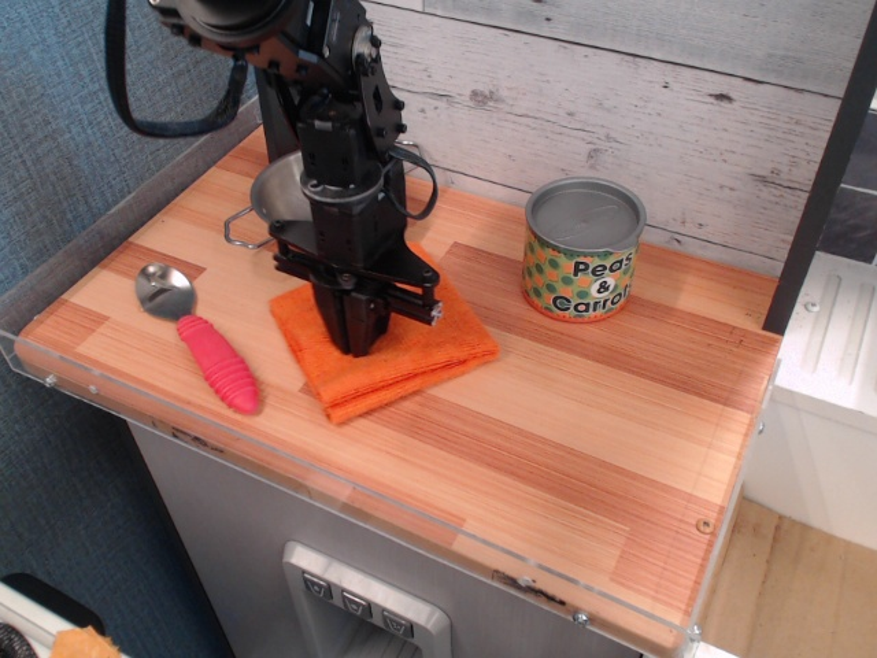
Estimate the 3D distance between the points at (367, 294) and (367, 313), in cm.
1.1
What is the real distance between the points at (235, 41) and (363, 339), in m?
0.203
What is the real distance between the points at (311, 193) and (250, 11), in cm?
12.7
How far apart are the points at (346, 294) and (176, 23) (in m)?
0.189
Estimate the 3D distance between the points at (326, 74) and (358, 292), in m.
0.135
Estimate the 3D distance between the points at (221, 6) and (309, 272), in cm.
18.6
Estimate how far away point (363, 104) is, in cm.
35.7
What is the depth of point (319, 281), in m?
0.439
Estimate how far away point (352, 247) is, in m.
0.412
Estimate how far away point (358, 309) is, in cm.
43.6
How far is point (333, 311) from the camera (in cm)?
45.2
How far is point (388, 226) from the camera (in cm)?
42.8
